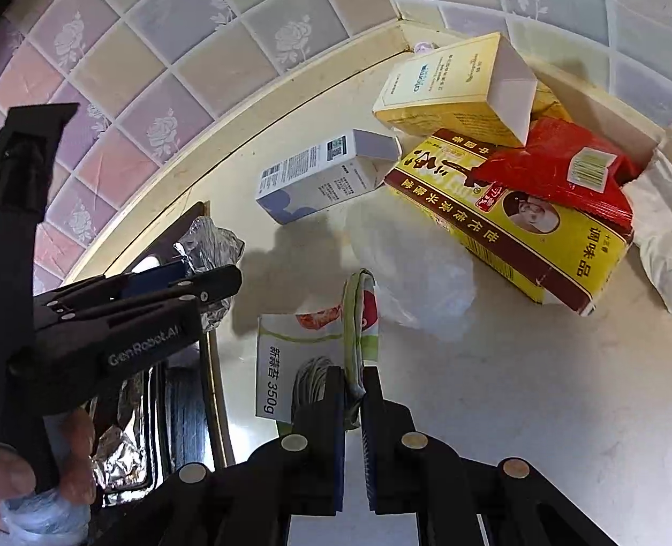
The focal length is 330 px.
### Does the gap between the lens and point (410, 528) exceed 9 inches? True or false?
false

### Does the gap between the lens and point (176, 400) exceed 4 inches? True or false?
true

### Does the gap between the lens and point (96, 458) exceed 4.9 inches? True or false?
true

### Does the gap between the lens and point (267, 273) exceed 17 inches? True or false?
false

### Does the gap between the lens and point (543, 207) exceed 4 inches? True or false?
true

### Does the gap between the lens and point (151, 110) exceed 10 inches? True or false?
true

